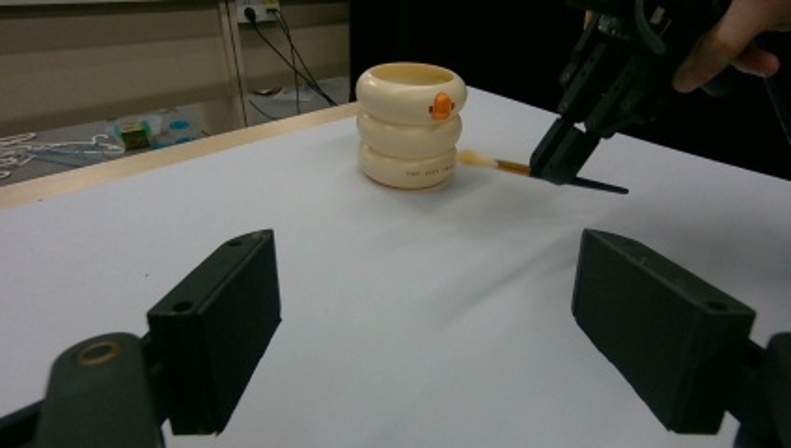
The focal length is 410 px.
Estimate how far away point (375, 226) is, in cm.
34.5
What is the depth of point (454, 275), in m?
0.30
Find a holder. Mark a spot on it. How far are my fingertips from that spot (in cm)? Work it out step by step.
Where the fingertips would meet: at (430, 251), depth ≈ 11.4 cm
Holder: at (413, 124), depth ≈ 35.1 cm
Forward = object depth - fingertip depth = 35.1 - 11.4 = 23.7 cm
Right of the fingertips ≈ 0.6 cm
Down from the fingertips ≈ -9.4 cm
Straight-line distance = √(forward² + right² + down²) = √(23.7² + 0.6² + (-9.4)²) = 25.5 cm
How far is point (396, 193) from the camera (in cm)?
39.1
